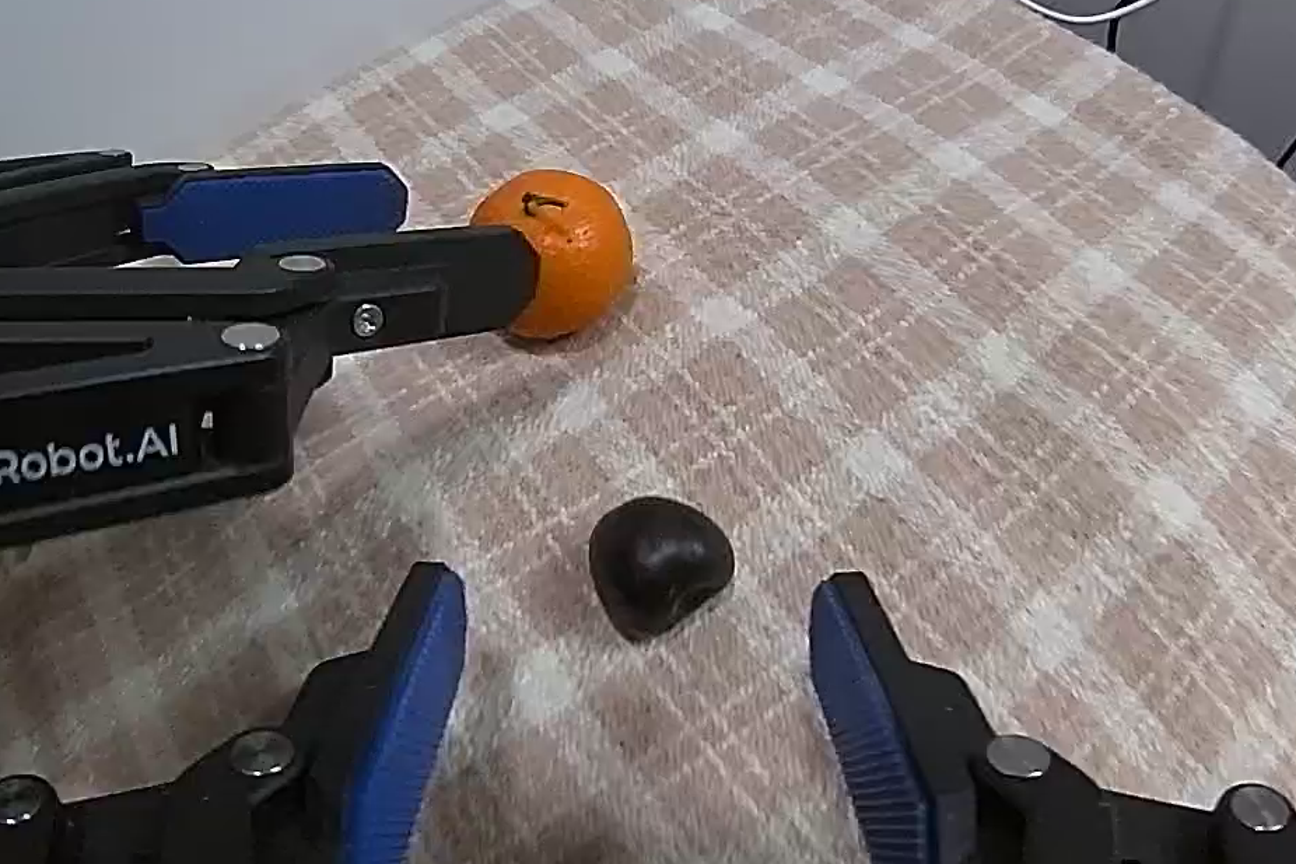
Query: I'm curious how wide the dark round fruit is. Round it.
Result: It's about 1 in across.
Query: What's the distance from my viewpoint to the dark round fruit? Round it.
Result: It's roughly 6 in from the lens.
